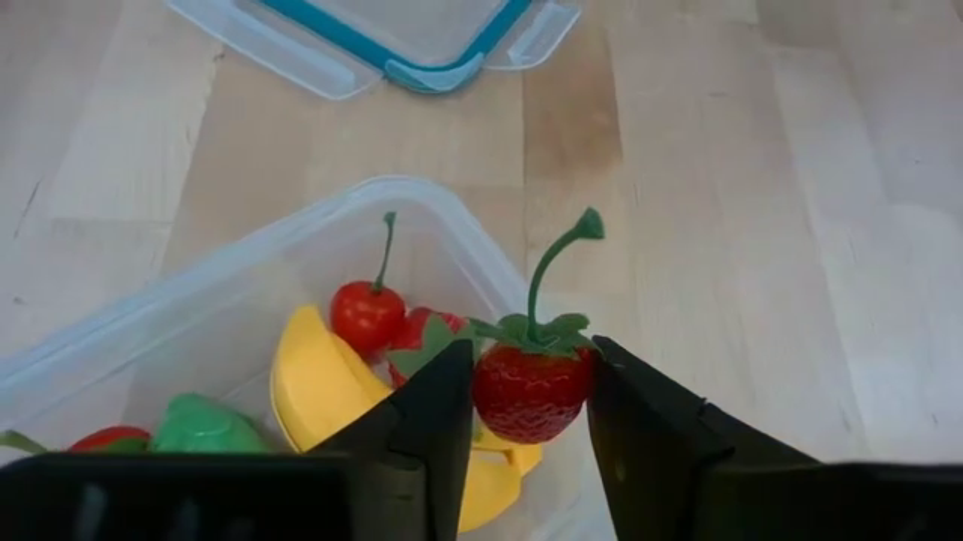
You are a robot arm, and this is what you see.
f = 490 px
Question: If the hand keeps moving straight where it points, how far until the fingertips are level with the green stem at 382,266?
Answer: roughly 64 millimeters

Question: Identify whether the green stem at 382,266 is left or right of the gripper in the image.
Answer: left

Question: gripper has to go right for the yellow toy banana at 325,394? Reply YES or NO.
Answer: NO

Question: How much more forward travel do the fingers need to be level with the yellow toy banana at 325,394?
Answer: roughly 26 millimeters

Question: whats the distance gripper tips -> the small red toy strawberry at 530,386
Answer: roughly 17 millimeters

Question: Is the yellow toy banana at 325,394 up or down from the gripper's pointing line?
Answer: down

